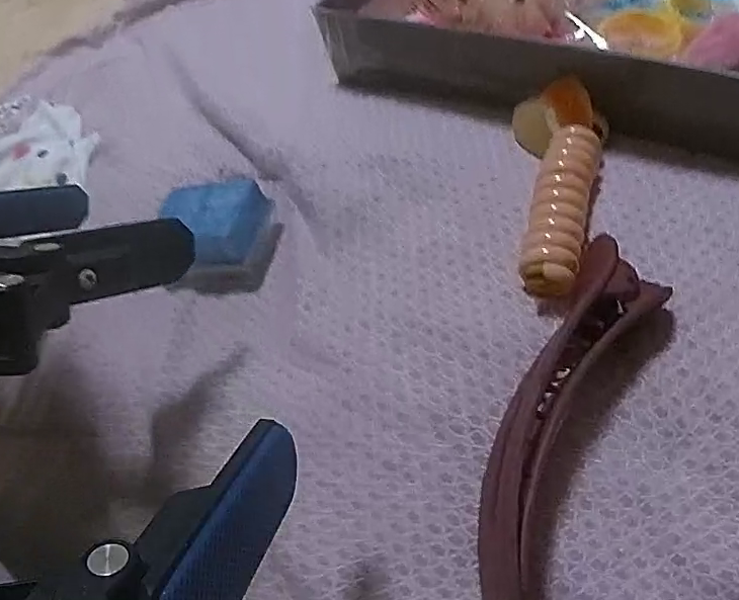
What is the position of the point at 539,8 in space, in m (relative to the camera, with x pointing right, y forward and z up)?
(0.069, 0.243, 0.128)

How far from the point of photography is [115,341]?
0.740 ft

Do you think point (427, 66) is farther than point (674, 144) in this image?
Yes

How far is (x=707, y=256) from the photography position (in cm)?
16.6

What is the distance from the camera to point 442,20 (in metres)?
0.253

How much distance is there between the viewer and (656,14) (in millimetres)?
219

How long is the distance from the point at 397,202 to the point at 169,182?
118 mm

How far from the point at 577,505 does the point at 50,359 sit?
20.9 cm

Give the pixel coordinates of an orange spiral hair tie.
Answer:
(563,206)

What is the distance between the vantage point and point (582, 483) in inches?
5.64

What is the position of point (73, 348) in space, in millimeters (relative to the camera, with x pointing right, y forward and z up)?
(-122, 233, -21)

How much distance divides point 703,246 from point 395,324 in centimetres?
9.7

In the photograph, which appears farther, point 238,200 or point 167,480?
point 238,200

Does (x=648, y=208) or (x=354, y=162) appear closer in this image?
(x=648, y=208)

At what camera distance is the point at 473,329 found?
17.9cm

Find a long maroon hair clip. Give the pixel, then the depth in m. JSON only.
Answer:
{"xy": [553, 409], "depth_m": 0.147}

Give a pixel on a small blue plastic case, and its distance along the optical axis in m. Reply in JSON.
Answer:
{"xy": [221, 217], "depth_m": 0.217}

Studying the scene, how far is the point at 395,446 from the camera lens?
0.166 metres

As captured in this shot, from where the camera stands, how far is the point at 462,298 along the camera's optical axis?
187 mm

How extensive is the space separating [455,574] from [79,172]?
11.58 inches

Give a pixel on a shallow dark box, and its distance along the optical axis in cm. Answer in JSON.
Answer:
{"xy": [694, 105], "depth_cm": 17.6}
